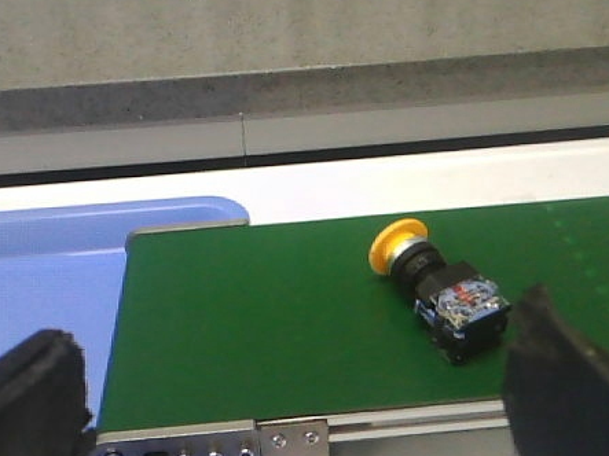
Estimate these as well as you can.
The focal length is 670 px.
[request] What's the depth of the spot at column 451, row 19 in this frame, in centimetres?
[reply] 62.3
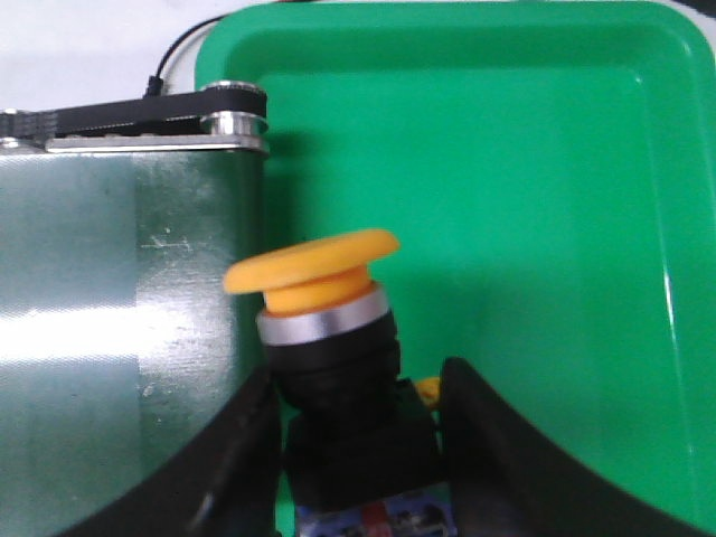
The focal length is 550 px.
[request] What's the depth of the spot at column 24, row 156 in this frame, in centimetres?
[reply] 20.6
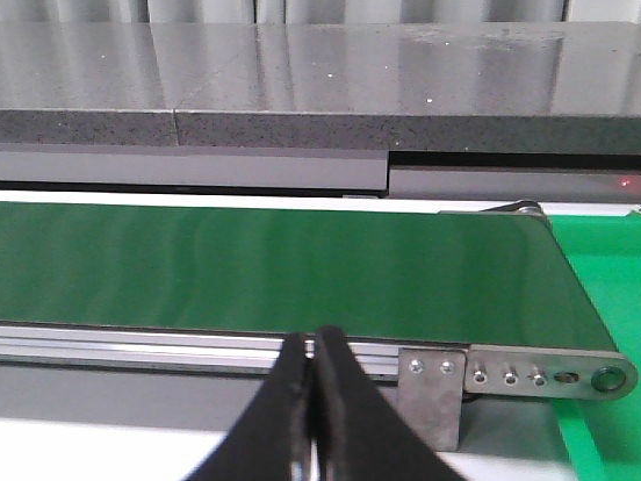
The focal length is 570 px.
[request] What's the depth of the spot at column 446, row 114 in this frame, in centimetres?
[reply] 55.7
